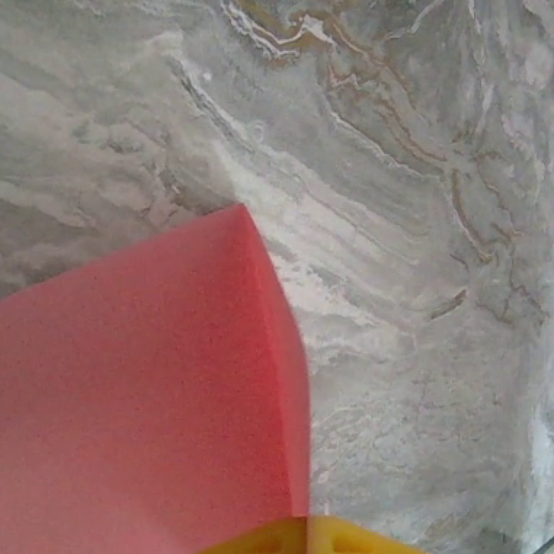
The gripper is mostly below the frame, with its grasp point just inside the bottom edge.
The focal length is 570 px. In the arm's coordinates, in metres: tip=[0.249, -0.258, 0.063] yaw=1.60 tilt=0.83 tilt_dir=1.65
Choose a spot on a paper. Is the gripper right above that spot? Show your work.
Paper: at (101, 425)
Spot straight below the gripper: (144, 440)
Offset right in the picture ≈ -0.008 m
Offset up in the picture ≈ 0.007 m
Picture right, in the arm's axes = (cos(yaw), sin(yaw)) = (cos(1.60), sin(1.60)) = (-0.029, 1.000)
Picture up, in the arm's axes = (-sin(yaw), cos(yaw)) = (-1.000, -0.029)
Move = offset right · picture right + offset up · picture up = -0.008 · (-0.029, 1.000) + 0.007 · (-1.000, -0.029) = (-0.007, -0.008) m
New position = tip + move = (0.249, -0.258) + (-0.007, -0.008) = (0.242, -0.266) m
Distance to move = √((-0.007)² + (-0.008)²) = 0.011 m
Lined up (within 0.02 m)? 0.011 < 0.02, so yes
